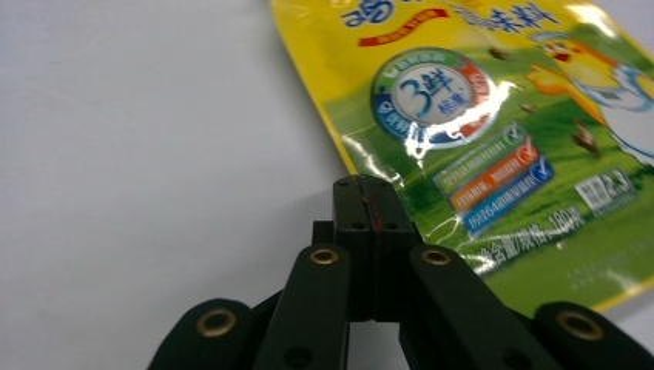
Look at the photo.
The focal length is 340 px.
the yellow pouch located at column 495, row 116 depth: 0.11 metres
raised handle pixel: Raised handle not visible
